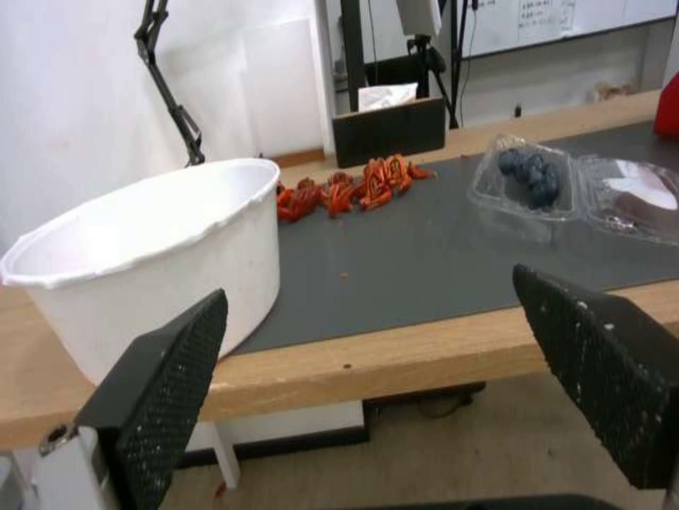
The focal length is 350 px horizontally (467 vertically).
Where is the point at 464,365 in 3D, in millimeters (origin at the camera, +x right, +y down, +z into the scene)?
(88, 56, 238)

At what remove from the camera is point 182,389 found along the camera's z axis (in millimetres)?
88

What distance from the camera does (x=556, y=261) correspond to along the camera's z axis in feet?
1.005

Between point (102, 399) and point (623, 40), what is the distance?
391.1 cm

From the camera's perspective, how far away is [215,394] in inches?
9.98

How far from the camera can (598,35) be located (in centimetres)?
280.3

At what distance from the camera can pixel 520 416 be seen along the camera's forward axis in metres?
1.178

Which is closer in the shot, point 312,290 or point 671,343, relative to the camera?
point 671,343

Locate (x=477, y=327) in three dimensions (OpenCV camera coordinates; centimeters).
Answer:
(10.5, 3.9, 25.6)

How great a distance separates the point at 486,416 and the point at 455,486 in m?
0.255

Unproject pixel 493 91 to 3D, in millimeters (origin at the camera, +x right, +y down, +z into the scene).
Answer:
(1333, -1074, 2927)

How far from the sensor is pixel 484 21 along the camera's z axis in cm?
245.9

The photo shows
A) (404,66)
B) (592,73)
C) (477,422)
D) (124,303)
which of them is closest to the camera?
(124,303)

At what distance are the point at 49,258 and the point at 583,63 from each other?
12.107 ft

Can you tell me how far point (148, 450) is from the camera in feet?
0.243

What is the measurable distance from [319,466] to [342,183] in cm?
90.5

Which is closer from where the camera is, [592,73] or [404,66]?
[404,66]

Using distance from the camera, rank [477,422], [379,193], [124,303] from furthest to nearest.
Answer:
1. [477,422]
2. [379,193]
3. [124,303]

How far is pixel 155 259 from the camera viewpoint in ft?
0.715

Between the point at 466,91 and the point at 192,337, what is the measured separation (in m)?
3.209

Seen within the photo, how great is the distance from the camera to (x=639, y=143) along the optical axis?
0.513 m

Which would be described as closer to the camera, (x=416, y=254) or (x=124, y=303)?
(x=124, y=303)

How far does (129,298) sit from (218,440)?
1.039m
